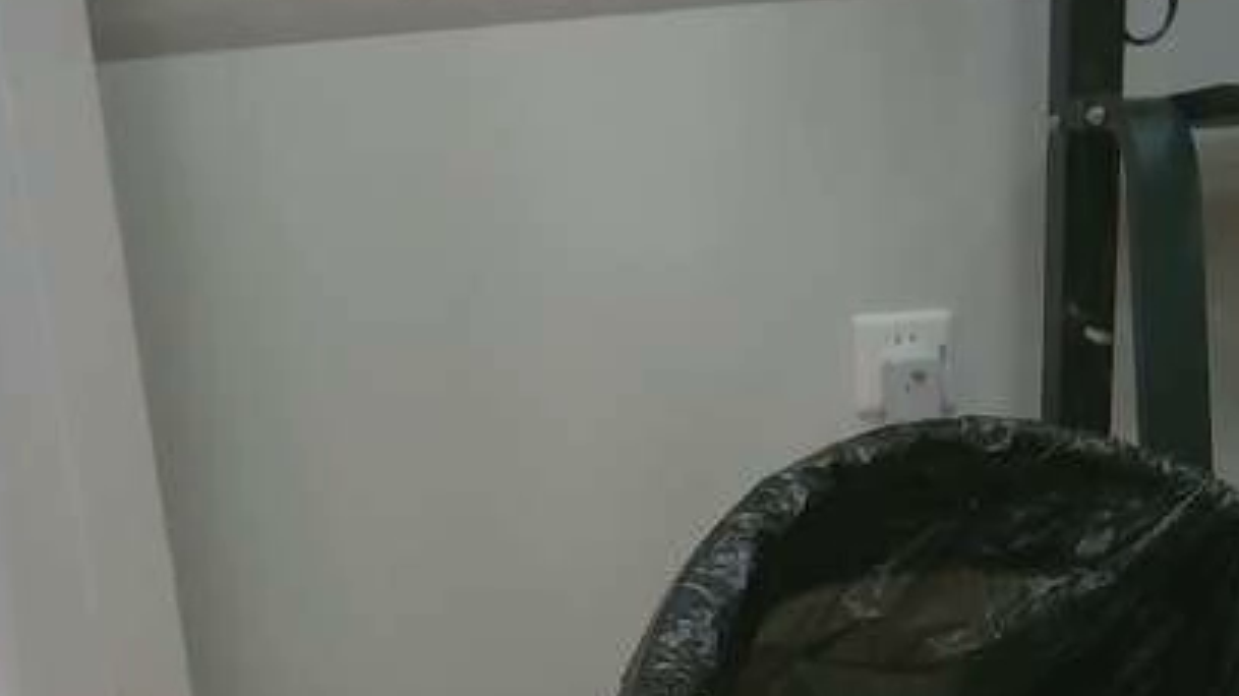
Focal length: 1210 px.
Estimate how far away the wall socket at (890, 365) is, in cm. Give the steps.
True size ≈ 7.9 cm
Endpoints: (854, 367), (949, 363)
Size in pixels = √((949 − 854)² + (367 − 363)²) = 95 px
Depth = focal length × true size / size in pixels = 1210 × 7.9 / 95 = 100.6 cm
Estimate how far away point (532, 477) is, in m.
1.054
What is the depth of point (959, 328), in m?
1.027
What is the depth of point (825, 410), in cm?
104.3
